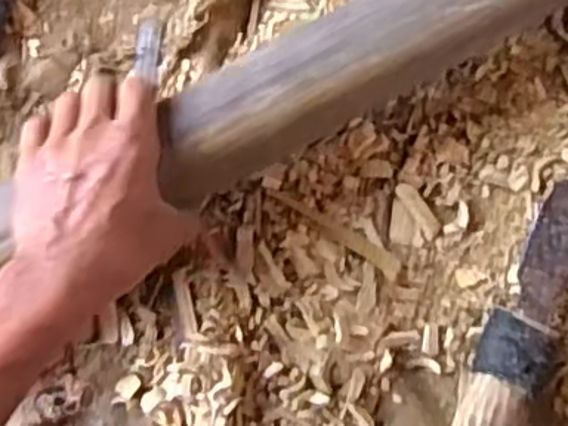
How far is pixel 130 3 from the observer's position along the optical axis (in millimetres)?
619

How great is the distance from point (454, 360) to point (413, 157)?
0.486 ft

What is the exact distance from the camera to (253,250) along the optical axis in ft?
2.022

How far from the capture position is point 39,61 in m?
0.605

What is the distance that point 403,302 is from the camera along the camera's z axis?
2.083 ft

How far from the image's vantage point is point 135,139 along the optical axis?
0.503m

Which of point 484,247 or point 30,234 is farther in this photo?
point 484,247

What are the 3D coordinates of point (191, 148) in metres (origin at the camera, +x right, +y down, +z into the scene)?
(-0.057, -0.040, 0.533)

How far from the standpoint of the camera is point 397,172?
630 millimetres

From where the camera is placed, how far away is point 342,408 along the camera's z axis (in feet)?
2.077

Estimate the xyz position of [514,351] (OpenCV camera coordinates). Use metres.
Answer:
(0.155, 0.093, 0.603)

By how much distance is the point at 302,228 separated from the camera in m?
0.621

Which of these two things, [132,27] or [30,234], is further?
[132,27]

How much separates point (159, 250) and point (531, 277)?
26.9 centimetres

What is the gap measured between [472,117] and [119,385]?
319 millimetres

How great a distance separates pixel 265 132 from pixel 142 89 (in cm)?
8.1

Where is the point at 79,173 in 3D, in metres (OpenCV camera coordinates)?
(-0.118, -0.023, 0.495)

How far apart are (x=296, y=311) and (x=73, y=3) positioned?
0.275 m

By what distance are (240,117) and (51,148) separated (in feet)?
0.385

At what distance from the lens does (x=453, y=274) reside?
25.31 inches

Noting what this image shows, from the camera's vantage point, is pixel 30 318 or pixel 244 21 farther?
pixel 244 21
